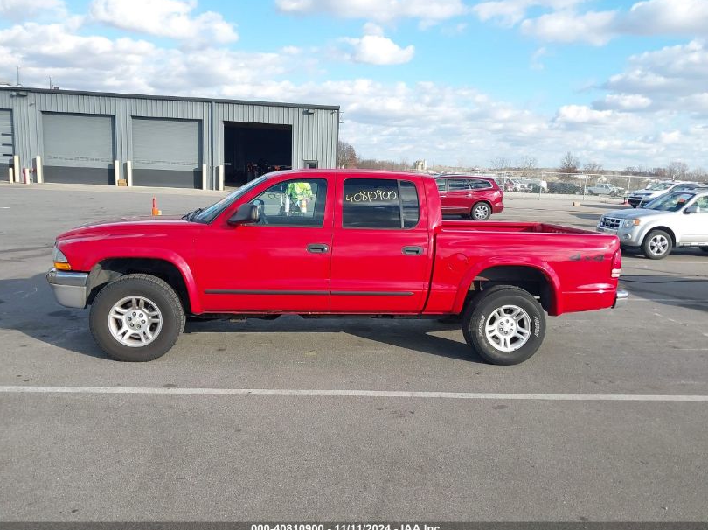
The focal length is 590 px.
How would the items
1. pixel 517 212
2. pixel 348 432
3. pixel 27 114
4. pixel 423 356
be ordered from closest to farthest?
1. pixel 348 432
2. pixel 423 356
3. pixel 517 212
4. pixel 27 114

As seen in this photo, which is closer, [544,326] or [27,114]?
[544,326]

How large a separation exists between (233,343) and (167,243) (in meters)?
1.37

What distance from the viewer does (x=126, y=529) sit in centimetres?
306

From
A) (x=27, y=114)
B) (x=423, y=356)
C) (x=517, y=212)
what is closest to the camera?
(x=423, y=356)

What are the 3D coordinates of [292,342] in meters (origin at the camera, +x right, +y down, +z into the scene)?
(-0.66, 0.83, 6.35)

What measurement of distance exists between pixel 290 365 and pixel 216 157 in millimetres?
33813

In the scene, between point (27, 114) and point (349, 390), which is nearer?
point (349, 390)

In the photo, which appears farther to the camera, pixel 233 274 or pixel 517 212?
pixel 517 212

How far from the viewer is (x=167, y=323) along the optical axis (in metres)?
5.52

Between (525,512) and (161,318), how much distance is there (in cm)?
365

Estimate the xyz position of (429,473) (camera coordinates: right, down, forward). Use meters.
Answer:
(0.47, 1.31, 3.71)

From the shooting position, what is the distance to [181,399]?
4.74 m

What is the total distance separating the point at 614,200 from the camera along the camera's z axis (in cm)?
4165

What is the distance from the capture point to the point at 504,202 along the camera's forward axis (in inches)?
1380

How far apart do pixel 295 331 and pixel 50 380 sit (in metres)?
2.57

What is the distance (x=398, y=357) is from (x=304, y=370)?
103 cm

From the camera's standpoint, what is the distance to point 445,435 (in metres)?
4.26

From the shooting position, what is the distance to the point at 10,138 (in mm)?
36295

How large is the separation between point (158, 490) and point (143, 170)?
3684 cm

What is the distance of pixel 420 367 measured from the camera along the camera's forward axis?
5.69m

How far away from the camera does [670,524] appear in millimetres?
3251

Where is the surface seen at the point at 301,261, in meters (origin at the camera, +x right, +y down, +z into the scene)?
(-0.49, -0.03, 5.56)
